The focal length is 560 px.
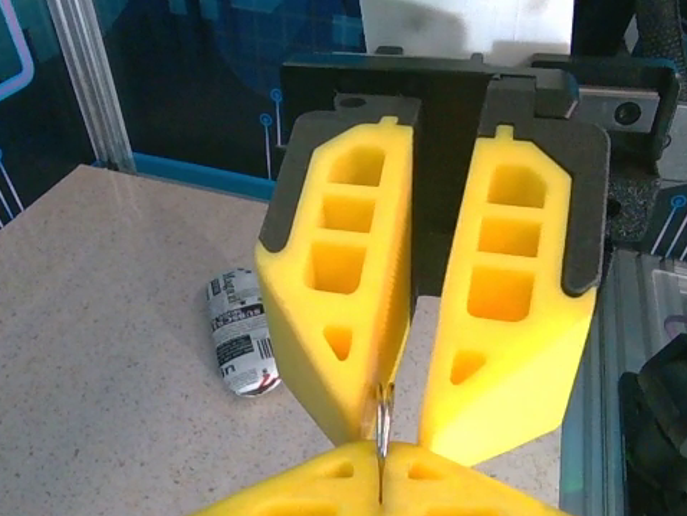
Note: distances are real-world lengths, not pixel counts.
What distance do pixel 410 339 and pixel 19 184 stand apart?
1.786 ft

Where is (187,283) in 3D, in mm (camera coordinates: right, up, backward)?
(-180, -30, -659)

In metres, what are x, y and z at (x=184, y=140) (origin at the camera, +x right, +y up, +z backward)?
(-0.233, 0.174, -0.841)

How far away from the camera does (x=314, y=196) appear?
11.1cm

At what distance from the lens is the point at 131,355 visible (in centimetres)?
58.0

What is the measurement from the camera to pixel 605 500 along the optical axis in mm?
467

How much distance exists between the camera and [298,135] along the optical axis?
0.395 ft

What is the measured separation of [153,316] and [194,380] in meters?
0.103

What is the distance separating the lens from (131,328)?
1.994 ft

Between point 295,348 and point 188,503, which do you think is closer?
point 295,348

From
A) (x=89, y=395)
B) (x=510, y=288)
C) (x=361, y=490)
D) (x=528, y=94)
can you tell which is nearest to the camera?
(x=361, y=490)

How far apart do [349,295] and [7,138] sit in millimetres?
758

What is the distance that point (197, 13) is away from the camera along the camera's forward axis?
0.703 meters

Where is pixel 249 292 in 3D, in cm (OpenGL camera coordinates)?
(-9.9, -3.7, -59.6)

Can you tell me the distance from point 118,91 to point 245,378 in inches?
20.19

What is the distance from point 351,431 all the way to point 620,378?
0.556m

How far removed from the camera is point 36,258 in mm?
686

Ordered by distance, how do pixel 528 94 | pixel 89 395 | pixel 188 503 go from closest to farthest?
pixel 528 94 → pixel 188 503 → pixel 89 395

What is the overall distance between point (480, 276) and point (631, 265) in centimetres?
68.7

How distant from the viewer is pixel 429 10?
140mm

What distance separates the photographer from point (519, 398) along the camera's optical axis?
0.291 ft

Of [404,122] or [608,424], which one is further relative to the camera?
[608,424]

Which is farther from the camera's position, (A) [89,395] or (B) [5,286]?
(B) [5,286]
